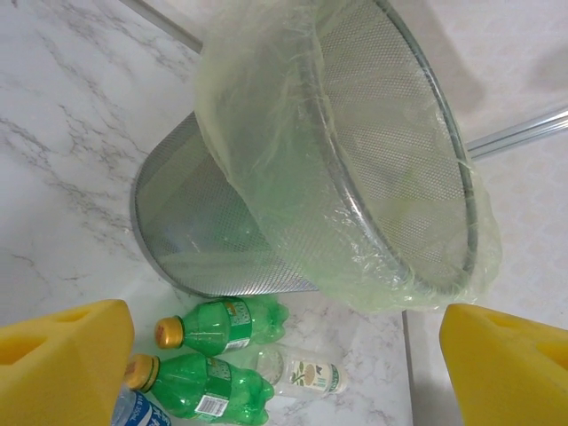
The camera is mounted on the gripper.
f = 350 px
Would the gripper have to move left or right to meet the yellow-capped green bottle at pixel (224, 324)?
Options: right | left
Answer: left
